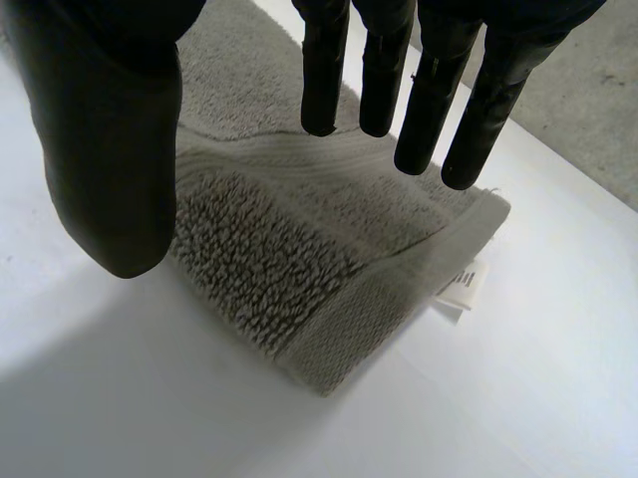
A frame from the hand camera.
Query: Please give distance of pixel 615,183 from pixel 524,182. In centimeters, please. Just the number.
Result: 19.8
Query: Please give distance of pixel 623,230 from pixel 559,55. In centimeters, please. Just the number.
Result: 24.9
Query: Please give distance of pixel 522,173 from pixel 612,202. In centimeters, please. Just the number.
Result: 16.0
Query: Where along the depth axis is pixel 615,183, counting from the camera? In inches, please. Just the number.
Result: 21.7
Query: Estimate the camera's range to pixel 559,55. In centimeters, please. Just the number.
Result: 52.6
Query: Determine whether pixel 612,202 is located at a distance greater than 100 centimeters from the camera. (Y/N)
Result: N
